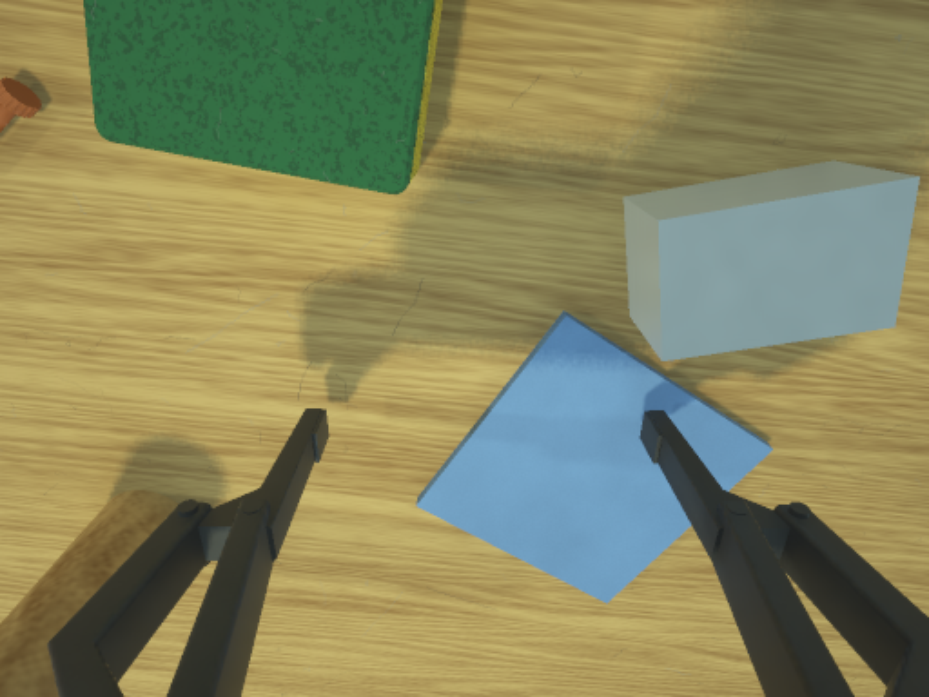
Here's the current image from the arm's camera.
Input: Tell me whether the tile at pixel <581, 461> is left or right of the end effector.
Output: right
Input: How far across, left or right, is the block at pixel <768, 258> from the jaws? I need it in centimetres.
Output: right by 6.7
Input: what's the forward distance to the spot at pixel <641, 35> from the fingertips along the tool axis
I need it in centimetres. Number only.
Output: 1.2
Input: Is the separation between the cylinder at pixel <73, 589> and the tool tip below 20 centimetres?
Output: yes
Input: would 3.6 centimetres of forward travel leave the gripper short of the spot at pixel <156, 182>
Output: no
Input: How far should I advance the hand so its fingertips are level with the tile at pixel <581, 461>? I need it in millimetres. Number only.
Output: 7
